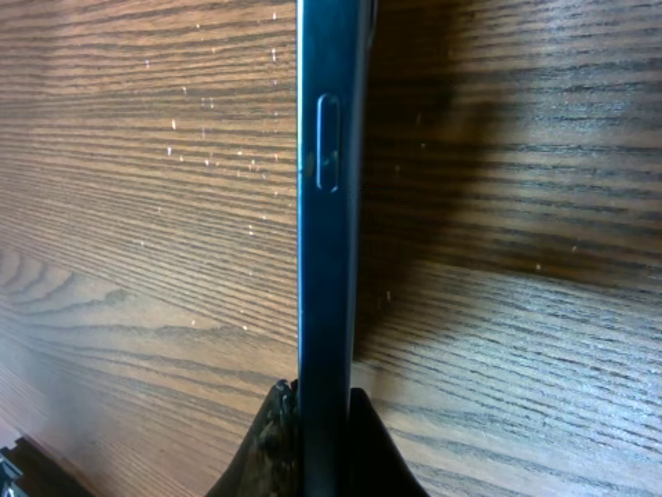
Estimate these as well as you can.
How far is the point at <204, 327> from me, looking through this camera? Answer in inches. 7.5 inches.
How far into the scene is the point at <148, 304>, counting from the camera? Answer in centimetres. 21.1 centimetres.
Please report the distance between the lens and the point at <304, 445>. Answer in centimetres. 6.6 centimetres.
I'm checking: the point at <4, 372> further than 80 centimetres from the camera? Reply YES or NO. NO.
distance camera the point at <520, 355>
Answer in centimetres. 11.5 centimetres.
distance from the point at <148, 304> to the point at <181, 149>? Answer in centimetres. 8.5 centimetres.
